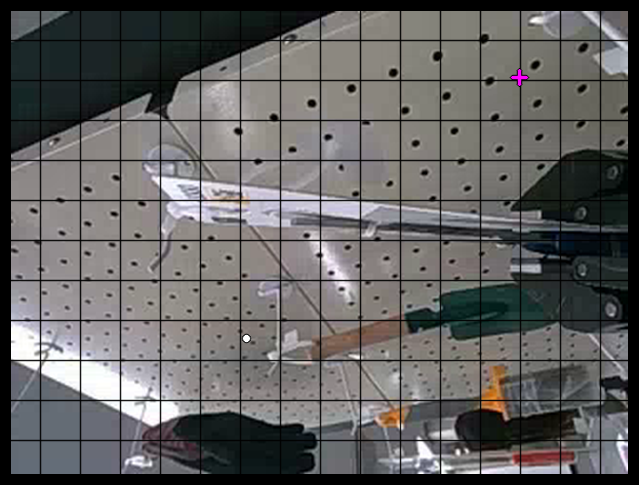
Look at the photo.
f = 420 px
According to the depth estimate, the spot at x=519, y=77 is 10.6 inches from the camera.
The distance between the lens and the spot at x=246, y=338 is 20.1 inches.
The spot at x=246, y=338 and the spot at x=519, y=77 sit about 15.6 inches from each other.
